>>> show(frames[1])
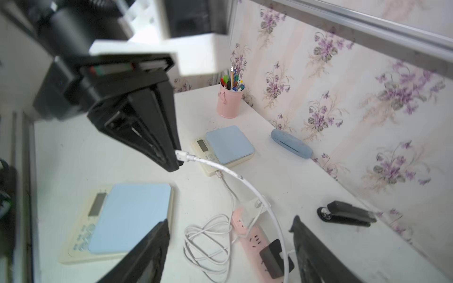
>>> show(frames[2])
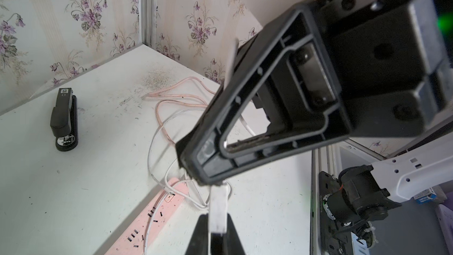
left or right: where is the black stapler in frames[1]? right
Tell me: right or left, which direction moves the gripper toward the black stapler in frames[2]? left
